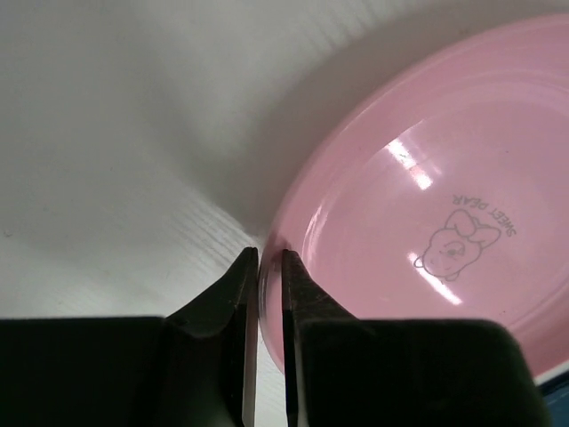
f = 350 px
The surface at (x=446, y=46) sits 12.3 cm from the camera.
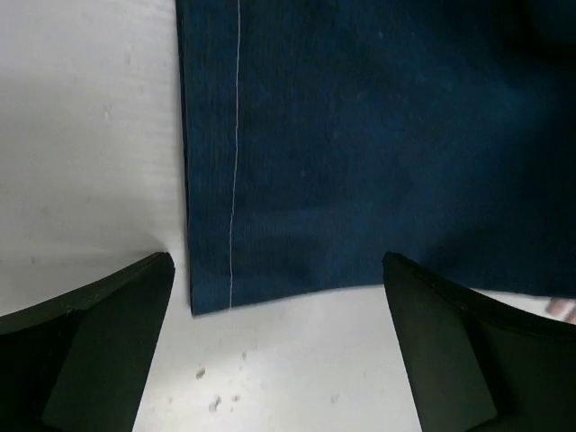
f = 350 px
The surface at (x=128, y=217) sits 13.7 cm from the camera.
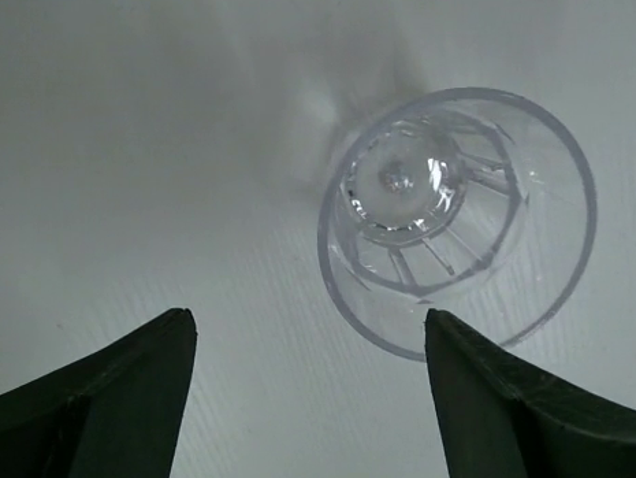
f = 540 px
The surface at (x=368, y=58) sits 22.4 cm from the camera.
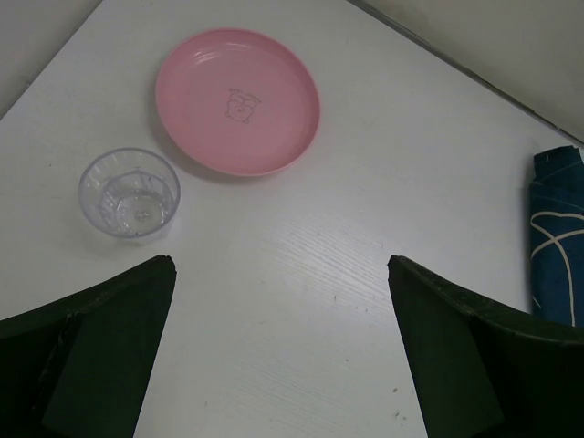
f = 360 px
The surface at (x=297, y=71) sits 47.9 cm from the camera.
